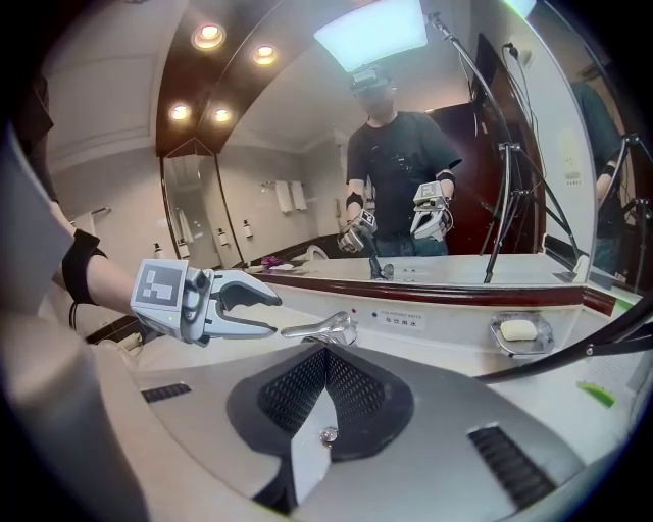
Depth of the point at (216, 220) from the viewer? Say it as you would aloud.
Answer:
one hundred twenty centimetres
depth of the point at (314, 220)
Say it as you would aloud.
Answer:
two hundred six centimetres
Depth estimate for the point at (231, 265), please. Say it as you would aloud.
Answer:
one hundred thirty-three centimetres
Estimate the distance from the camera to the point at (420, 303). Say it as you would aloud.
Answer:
twenty-five centimetres
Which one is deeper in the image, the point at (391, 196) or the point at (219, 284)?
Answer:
the point at (391, 196)
